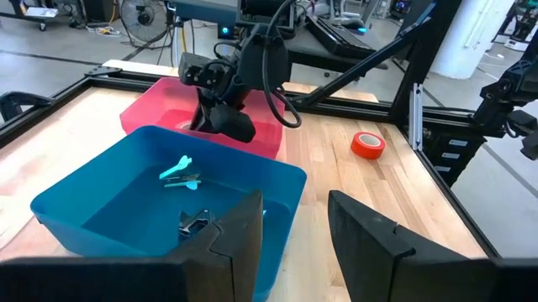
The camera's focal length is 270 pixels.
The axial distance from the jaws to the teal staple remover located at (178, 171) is 26.9 cm.
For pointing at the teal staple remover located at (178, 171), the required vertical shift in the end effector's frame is down.
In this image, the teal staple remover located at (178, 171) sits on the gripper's left.
